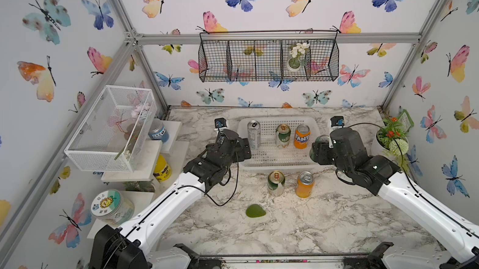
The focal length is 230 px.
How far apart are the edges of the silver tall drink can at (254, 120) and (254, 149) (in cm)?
14.1
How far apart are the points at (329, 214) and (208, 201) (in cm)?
47.3
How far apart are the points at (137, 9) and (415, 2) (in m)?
1.049
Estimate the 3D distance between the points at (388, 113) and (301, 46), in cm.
68.6
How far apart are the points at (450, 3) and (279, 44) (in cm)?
62.7
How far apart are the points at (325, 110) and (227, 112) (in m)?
0.520
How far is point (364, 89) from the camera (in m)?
1.172
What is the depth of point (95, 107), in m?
0.686
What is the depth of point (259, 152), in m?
1.050
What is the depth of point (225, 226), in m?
0.848
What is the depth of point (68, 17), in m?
0.686
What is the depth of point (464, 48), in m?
0.771
